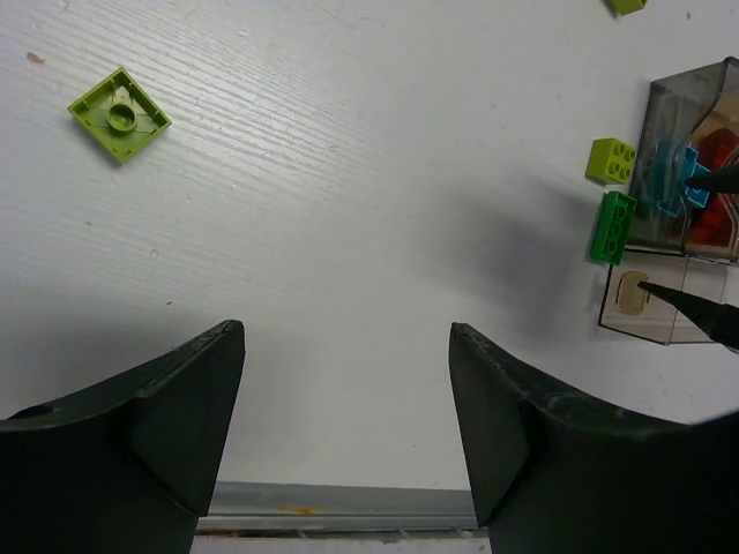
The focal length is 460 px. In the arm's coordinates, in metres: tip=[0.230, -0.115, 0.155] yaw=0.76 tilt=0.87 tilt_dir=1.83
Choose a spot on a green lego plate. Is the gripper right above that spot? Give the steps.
Green lego plate: pixel (117, 112)
Going straight down, the gripper lands at: (235, 278)
Gap right in the picture ~ -0.057 m
Gap up in the picture ~ 0.088 m
Picture right, in the arm's axes = (cos(yaw), sin(yaw)) = (cos(0.76), sin(0.76)) = (0.725, 0.689)
Picture up, in the arm's axes = (-sin(yaw), cos(yaw)) = (-0.689, 0.725)
Move = gap right * picture right + gap up * picture up = -0.057 * (0.725, 0.689) + 0.088 * (-0.689, 0.725) = (-0.102, 0.025) m
New position = tip + move = (0.230, -0.115) + (-0.102, 0.025) = (0.128, -0.090) m
Distance to move = sqrt((-0.102)**2 + 0.025**2) = 0.105 m
Lined up (within 0.02 m)? 0.105 >= 0.02, so no
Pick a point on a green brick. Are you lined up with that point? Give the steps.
Green brick: pixel (612, 156)
Going straight down, the gripper lands at: (235, 278)
Gap right in the picture ~ 0.313 m
Gap up in the picture ~ 0.088 m
Picture right, in the arm's axes = (cos(yaw), sin(yaw)) = (cos(0.76), sin(0.76)) = (0.725, 0.689)
Picture up, in the arm's axes = (-sin(yaw), cos(yaw)) = (-0.689, 0.725)
Move = gap right * picture right + gap up * picture up = 0.313 * (0.725, 0.689) + 0.088 * (-0.689, 0.725) = (0.166, 0.279) m
New position = tip + move = (0.230, -0.115) + (0.166, 0.279) = (0.396, 0.164) m
Distance to move = sqrt(0.166**2 + 0.279**2) = 0.325 m
Lined up (within 0.02 m)? 0.325 >= 0.02, so no
